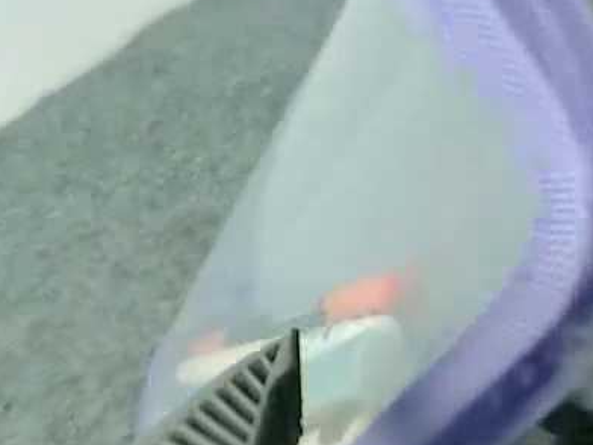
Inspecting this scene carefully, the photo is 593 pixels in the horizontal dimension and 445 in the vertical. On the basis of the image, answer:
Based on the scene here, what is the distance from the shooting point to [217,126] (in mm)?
408

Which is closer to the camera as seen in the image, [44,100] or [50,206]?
[50,206]

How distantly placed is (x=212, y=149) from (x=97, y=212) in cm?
7.1

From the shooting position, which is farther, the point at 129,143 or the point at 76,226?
the point at 129,143

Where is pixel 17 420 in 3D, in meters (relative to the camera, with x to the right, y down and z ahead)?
(-0.118, 0.084, 0.301)

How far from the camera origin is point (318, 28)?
0.45m

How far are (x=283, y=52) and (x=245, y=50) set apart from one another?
0.03 meters

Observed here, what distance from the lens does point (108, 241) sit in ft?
1.19

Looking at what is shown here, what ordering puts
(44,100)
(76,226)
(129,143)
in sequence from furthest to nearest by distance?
(44,100), (129,143), (76,226)

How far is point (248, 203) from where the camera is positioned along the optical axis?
0.35 metres

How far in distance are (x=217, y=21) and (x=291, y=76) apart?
0.10 m

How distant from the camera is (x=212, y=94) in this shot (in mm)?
430

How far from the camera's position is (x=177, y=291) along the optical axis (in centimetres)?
32.8

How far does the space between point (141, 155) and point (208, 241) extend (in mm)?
89

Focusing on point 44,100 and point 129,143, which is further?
point 44,100

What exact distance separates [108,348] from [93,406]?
0.03 m

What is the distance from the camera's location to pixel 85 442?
28.5 cm

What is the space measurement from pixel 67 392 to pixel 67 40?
25.8 cm

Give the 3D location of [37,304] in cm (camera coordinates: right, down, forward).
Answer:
(-12.5, 4.0, 34.4)

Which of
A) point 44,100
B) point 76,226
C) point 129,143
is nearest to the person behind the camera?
point 76,226

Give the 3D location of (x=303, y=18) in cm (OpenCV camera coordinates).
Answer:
(0.5, -13.6, 46.5)

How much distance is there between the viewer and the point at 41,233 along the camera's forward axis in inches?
14.90

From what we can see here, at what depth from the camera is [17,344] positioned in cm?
33.0
